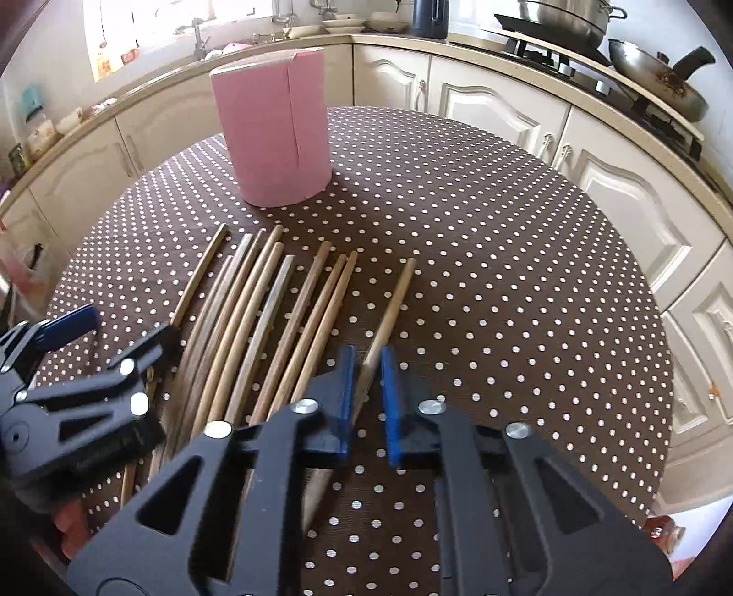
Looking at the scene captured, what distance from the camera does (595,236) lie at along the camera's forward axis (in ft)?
0.634

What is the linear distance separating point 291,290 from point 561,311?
167 mm

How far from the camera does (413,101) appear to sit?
730mm

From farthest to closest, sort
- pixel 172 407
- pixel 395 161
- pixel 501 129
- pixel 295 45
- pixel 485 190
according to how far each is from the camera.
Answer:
pixel 295 45 > pixel 501 129 > pixel 395 161 > pixel 485 190 > pixel 172 407

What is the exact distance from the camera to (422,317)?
5.79 inches

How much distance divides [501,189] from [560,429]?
20.0 cm

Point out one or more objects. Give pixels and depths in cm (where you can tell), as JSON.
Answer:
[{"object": "brown polka-dot table", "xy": [504, 256], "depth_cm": 17.4}, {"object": "tall pink holder", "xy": [274, 128], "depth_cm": 15.6}, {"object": "wok", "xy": [660, 87]}]

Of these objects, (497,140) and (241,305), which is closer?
(241,305)

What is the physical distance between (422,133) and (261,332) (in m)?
0.280

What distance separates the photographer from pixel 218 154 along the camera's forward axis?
0.272 metres

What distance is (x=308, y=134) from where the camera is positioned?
0.172 metres

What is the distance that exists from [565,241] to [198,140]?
101.5cm

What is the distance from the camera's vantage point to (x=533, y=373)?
0.410 ft

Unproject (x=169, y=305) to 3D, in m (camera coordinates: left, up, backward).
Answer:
(0.128, -0.015, -0.148)

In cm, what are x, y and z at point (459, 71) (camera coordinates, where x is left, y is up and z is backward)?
(-22.9, 53.2, -53.5)

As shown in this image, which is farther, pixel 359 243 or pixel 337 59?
pixel 337 59

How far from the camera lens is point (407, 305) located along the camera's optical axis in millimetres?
152

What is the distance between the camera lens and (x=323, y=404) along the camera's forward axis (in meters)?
0.084
